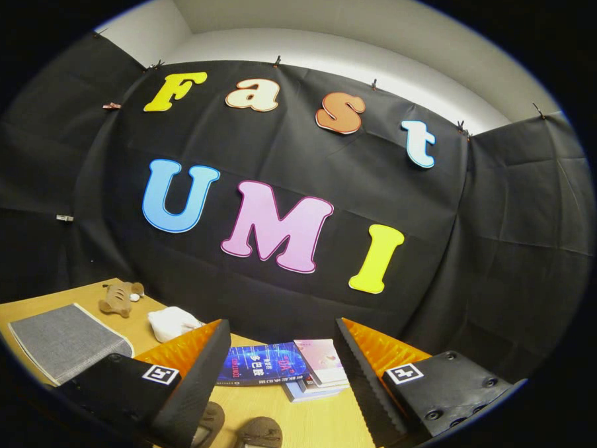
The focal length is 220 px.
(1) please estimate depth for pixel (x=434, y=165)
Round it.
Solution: 82 cm.
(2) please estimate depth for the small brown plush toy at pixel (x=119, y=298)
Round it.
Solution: 53 cm.
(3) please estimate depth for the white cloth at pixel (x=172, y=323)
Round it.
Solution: 49 cm.
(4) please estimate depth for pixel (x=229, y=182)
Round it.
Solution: 78 cm.
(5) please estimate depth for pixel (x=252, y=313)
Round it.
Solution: 78 cm.
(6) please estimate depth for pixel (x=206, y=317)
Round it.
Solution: 77 cm.
